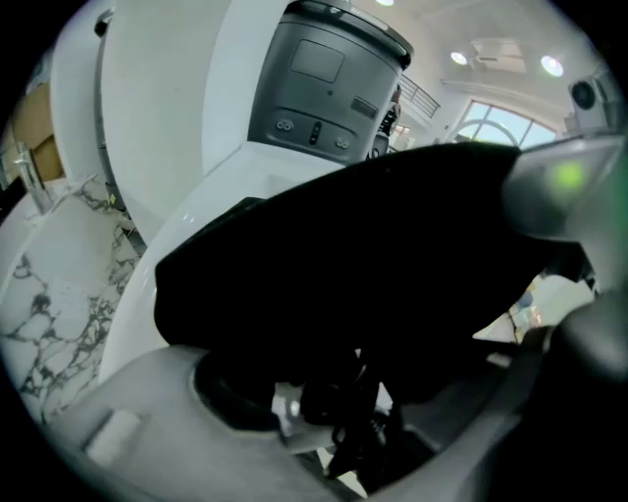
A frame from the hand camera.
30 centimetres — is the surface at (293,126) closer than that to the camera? No
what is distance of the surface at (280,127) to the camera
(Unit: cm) Approx. 43.0 centimetres
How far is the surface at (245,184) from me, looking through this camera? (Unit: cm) Approx. 20.6 centimetres
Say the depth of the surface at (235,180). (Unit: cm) Approx. 19.7 centimetres
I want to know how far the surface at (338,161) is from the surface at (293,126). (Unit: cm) Approx. 22.5 centimetres
